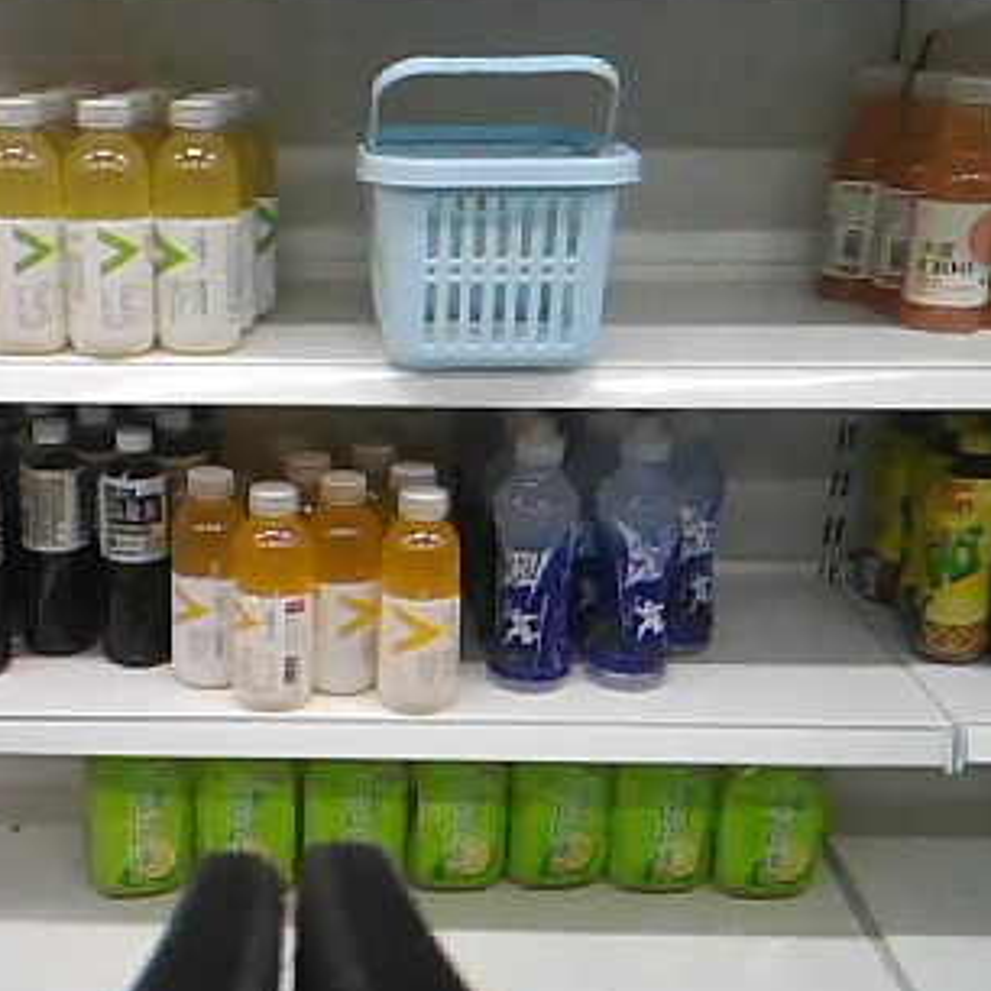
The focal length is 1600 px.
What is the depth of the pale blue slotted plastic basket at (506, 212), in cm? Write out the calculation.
Actual span ≈ 16.8 cm
Edge pixels: (374, 212), (613, 212)
Span in the image = 613 - 374 = 239 px
Distance from the camera = focal length · actual span / span in the image = 1600 · 16.8 / 239 = 112.5 cm
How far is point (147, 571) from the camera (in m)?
1.368
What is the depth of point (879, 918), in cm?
149.6
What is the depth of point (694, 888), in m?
1.542
